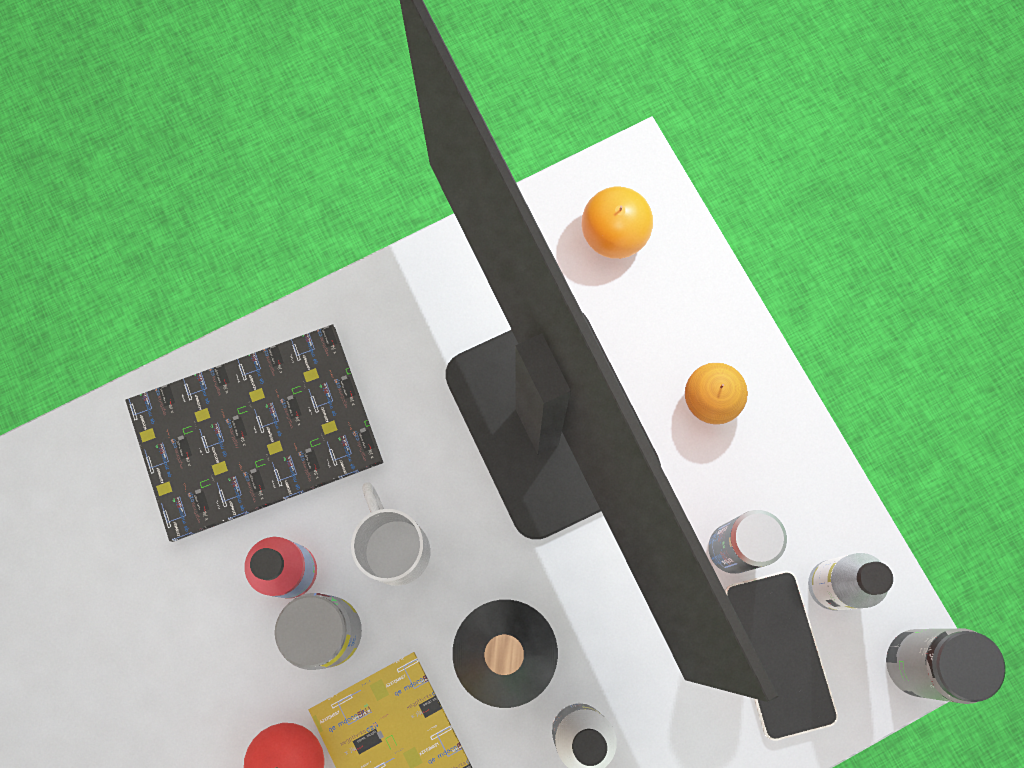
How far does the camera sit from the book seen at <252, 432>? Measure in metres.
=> The book seen at <252, 432> has a depth from the camera of 1.194 metres.
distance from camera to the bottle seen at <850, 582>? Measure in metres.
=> Looking through the camera, the bottle seen at <850, 582> is about 1.051 metres away.
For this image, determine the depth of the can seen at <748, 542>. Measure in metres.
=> In camera coordinates, the can seen at <748, 542> has a depth of 1.046 metres.
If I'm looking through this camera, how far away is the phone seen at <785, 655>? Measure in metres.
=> Relative to the camera, the phone seen at <785, 655> sits at a depth of 1.146 metres.
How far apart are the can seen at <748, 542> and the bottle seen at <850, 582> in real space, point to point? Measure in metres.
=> From the can seen at <748, 542> to the bottle seen at <850, 582> it is 0.104 metres.
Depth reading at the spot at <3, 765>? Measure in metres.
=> The photo places the spot at <3, 765> at a depth of 1.133 metres.
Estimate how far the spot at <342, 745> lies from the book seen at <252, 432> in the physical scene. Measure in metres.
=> The distance separating the book seen at <252, 432> and the spot at <342, 745> is roughly 0.337 metres.
